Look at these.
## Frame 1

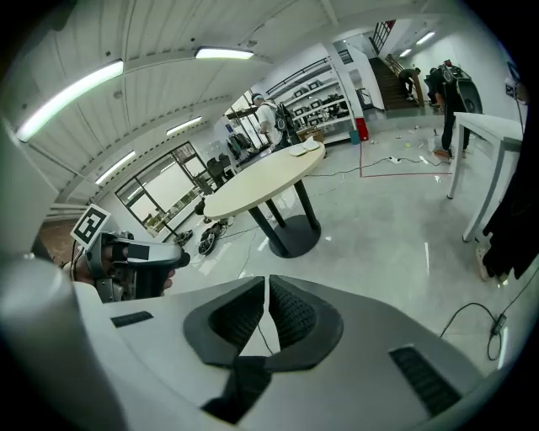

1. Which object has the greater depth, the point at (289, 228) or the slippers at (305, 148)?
point at (289, 228)
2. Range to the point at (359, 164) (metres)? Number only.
1.70
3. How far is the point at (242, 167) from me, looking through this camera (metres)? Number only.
5.87
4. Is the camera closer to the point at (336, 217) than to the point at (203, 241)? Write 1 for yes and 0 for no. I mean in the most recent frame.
1
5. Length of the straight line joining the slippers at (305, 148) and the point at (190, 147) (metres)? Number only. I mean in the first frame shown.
5.92
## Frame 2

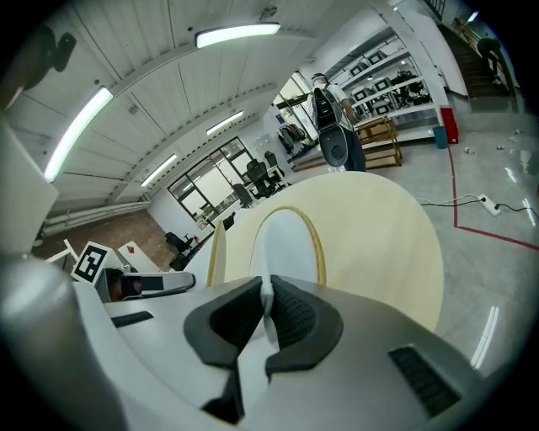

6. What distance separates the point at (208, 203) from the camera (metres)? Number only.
4.95
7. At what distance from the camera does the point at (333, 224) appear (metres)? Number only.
0.31
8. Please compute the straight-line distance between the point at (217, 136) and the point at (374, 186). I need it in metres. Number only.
5.56
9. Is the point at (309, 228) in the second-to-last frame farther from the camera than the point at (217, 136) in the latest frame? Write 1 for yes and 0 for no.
0
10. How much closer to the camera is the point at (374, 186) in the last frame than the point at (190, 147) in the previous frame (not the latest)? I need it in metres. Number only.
4.50
